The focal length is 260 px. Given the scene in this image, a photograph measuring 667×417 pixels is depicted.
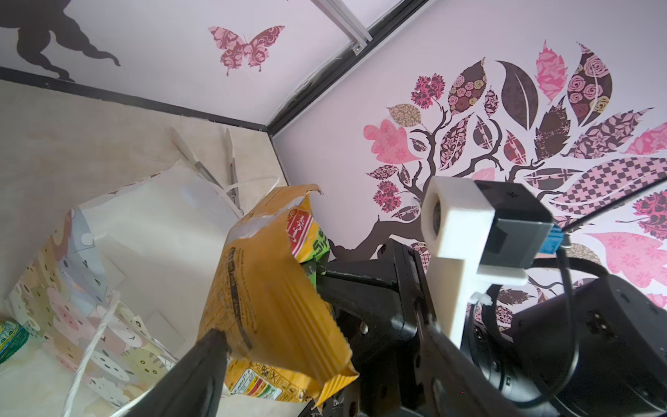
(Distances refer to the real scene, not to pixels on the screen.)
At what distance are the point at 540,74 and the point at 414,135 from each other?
285 mm

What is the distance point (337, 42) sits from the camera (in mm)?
736

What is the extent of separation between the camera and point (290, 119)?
2.980ft

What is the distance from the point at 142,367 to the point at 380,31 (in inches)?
32.54

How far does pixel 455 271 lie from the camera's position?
0.139m

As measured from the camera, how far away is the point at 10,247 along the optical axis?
0.330 meters

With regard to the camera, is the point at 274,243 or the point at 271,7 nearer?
the point at 274,243

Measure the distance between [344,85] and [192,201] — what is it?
0.642m

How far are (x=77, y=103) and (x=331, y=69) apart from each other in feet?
2.070

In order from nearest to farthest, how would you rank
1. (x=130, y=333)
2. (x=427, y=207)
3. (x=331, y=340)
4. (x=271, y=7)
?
(x=331, y=340), (x=427, y=207), (x=130, y=333), (x=271, y=7)

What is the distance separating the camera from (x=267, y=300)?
0.099 m

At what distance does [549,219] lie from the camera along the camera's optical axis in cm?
11.6

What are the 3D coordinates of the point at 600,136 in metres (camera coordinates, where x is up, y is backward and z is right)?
(0.137, -0.547, 0.536)

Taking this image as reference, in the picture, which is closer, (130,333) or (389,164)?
(130,333)

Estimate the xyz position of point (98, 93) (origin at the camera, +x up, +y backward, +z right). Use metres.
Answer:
(0.222, -0.507, -0.486)

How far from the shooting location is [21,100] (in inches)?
15.37

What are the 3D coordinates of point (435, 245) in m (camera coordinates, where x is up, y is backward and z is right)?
(-0.016, -0.129, 0.049)

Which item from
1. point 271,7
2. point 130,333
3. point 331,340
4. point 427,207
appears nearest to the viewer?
point 331,340

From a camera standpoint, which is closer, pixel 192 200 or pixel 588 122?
pixel 192 200

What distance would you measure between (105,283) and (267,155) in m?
0.702

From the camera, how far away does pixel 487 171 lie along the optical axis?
64.8cm

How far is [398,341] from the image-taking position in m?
0.156

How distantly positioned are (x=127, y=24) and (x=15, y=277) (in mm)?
419
